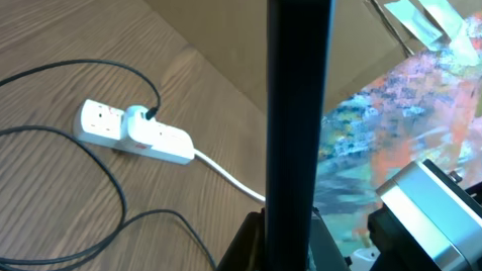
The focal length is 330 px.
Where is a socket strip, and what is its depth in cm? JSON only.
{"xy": [101, 128], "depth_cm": 47.6}
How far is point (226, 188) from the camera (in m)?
0.669
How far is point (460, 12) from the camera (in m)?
0.878
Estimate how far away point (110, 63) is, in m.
0.593
